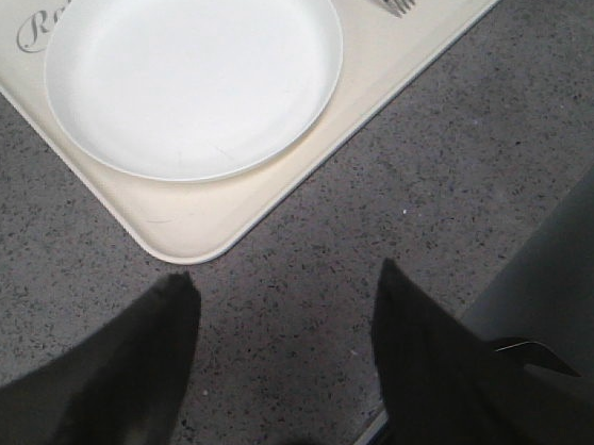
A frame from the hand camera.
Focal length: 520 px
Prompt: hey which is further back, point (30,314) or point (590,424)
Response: point (30,314)

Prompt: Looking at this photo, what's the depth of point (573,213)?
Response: 292mm

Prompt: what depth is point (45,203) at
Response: 304mm

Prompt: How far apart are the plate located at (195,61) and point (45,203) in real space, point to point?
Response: 128mm

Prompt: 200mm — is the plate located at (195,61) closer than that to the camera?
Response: no

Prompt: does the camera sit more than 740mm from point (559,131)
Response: no

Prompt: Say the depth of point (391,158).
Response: 307mm

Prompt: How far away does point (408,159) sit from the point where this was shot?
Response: 306mm

